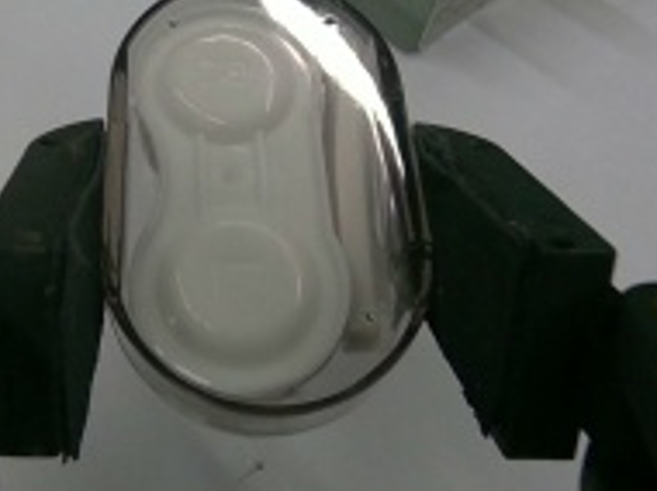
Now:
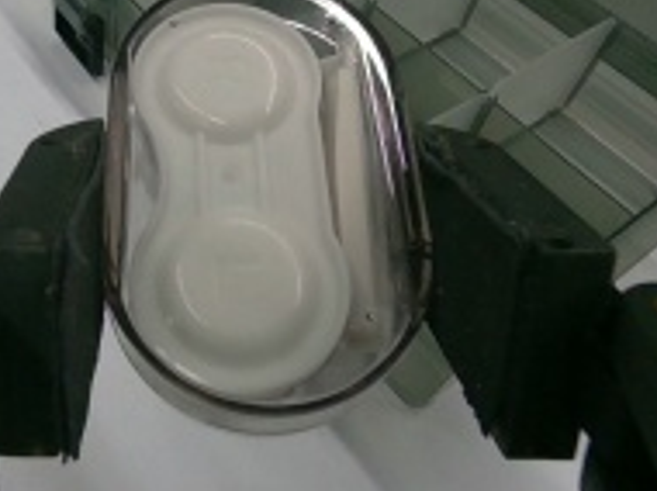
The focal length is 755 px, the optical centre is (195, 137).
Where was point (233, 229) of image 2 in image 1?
moved
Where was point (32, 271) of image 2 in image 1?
on the gripper
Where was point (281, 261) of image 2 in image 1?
moved
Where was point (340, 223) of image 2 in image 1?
moved
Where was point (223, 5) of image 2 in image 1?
moved
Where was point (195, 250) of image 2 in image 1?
moved
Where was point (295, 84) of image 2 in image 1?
moved
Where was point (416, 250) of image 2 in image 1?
on the gripper
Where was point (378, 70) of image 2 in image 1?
moved
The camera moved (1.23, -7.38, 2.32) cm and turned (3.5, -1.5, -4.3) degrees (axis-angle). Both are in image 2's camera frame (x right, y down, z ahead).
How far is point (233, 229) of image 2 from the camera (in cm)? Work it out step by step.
Match in image 1: it moved, so can't triangulate
Depth ≈ 7.7 cm
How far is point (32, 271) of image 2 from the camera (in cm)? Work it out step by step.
Match in image 1: it moves with the camera, so can't triangulate
Depth ≈ 6.7 cm
